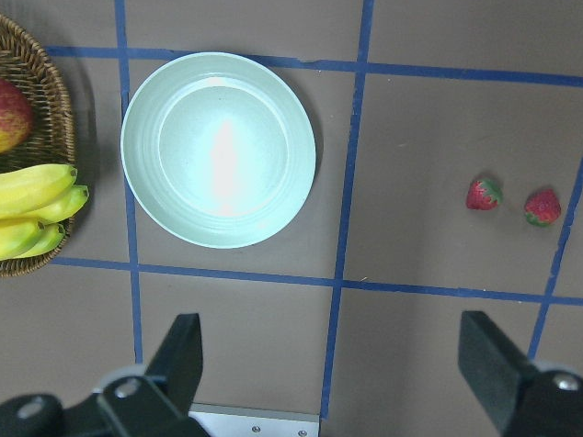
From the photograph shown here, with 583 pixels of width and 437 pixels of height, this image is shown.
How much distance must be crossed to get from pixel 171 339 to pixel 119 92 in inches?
14.96

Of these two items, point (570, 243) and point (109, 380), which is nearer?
point (570, 243)

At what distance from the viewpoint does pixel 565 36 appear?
39.6 cm

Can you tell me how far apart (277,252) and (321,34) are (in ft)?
0.756

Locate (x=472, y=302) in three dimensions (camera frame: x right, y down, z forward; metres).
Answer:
(0.207, 0.096, 0.490)

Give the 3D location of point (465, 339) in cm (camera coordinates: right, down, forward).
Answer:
(5.6, 3.9, 13.8)

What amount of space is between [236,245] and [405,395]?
0.290 m

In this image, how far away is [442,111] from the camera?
0.424 metres

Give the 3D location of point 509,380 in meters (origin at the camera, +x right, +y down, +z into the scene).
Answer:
(0.056, 0.041, 0.108)

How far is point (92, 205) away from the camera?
0.479 meters

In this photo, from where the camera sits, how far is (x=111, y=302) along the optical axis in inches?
20.40

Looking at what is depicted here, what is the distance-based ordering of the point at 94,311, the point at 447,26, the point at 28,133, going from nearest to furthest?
the point at 447,26 < the point at 28,133 < the point at 94,311

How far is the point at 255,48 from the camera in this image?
416 millimetres

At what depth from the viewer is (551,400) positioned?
0.092 metres

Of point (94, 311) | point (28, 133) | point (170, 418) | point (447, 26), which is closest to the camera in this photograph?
point (170, 418)

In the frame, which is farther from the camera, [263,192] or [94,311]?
[94,311]

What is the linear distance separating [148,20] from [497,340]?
419mm

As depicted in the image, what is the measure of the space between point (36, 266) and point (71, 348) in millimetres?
136

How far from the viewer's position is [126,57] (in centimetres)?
42.7

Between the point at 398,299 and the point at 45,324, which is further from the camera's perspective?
the point at 45,324

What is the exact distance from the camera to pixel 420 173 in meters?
0.445

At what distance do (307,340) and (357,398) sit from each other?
10.6 centimetres

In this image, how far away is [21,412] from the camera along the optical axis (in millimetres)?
91
